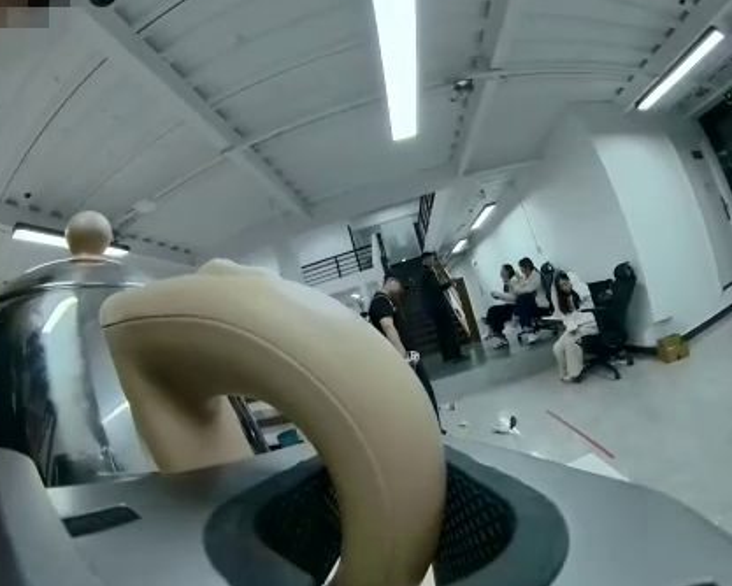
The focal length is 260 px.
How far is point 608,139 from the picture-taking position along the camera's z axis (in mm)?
1990

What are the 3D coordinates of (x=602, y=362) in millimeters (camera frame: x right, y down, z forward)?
(2377, 691, 2025)

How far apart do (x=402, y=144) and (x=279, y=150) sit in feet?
4.198

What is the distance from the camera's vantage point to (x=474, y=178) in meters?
3.240

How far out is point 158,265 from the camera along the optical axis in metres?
3.489

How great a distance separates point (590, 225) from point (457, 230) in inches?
100.93

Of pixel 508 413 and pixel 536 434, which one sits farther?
pixel 508 413

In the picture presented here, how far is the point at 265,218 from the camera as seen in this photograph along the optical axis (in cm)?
344.7

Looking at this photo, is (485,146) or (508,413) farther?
(485,146)

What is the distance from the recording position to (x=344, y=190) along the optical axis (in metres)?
3.336

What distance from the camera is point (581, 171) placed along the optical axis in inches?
91.90

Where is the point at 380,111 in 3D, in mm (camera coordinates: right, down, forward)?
(98, -1610, 2097)

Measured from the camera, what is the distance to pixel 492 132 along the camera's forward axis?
2566 mm

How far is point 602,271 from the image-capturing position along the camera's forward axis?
2.405m

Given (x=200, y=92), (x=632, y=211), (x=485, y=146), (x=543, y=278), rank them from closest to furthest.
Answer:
(x=200, y=92)
(x=632, y=211)
(x=485, y=146)
(x=543, y=278)

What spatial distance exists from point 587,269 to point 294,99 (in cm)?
363.5

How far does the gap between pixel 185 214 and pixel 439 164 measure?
314.3 centimetres

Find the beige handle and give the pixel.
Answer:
(351, 406)
